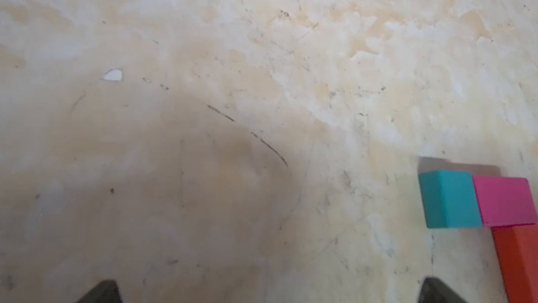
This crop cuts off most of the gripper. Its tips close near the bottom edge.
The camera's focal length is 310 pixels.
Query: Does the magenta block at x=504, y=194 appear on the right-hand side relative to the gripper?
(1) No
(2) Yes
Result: (2) Yes
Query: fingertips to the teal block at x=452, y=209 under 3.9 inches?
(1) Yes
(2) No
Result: (2) No
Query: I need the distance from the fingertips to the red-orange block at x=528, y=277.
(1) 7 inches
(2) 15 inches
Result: (1) 7 inches
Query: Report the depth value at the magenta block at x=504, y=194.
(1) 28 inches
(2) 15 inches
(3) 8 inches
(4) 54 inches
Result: (3) 8 inches
